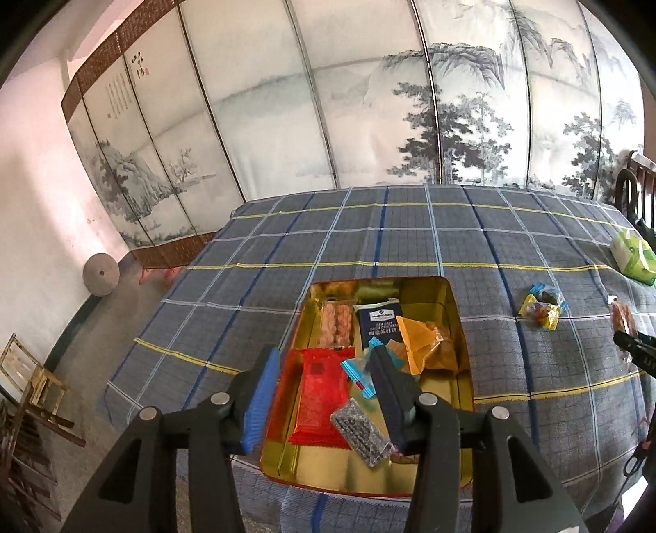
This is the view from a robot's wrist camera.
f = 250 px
I want to know how far the point at <396, 88> is from the point at <419, 334>. [cm]
Answer:
My estimate is 98 cm.
Which is at less depth: the point at <164, 250> or the point at <182, 197>?
Answer:
The point at <182, 197> is the nearer one.
In this image, is the point at <120, 345> over 290 cm away from the camera? Answer yes or no.
Answer:
no
What is the depth value of the point at <504, 360> (cm)?
Answer:
The camera is 22 cm from the point at <504, 360>.
Which is at less depth: the point at <438, 376> or the point at <396, 88>?
Answer:
The point at <438, 376> is nearer.
